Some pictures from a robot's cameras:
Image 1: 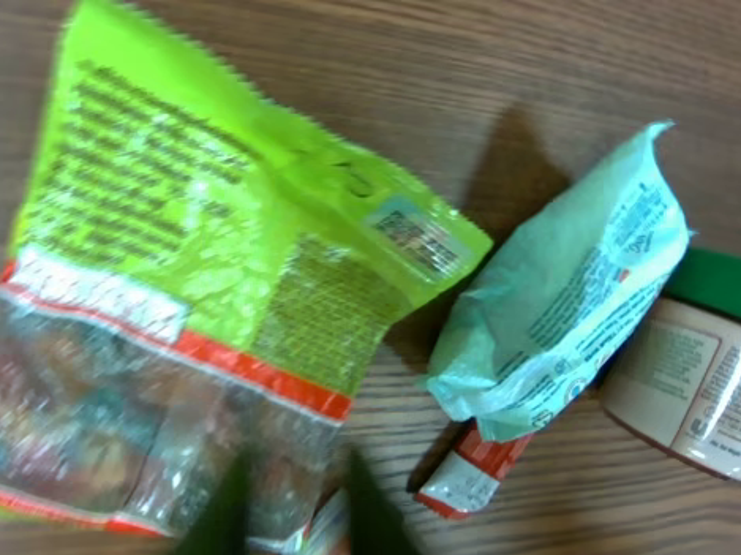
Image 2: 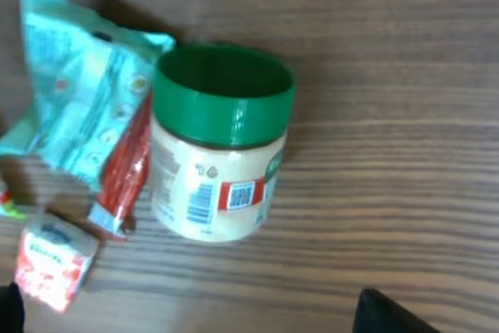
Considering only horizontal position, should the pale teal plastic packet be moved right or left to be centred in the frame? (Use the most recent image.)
Right.
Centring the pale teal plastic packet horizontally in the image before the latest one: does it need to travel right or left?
Left.
